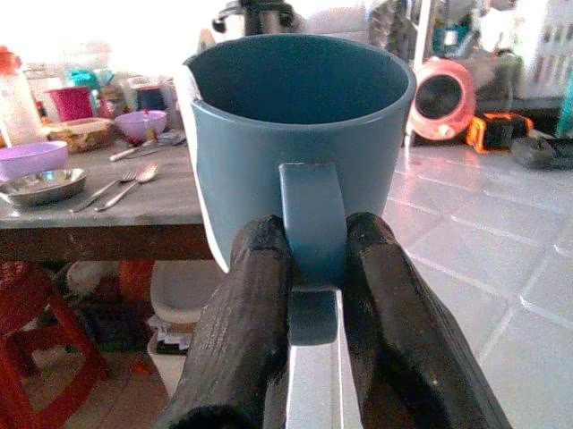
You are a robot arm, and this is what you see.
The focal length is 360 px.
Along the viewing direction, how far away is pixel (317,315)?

0.099 m

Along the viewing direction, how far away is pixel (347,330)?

0.082 m

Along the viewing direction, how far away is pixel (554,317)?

0.246 m

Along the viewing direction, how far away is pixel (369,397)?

0.066 m

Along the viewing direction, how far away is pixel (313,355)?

0.229 m

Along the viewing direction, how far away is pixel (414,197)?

0.479 m

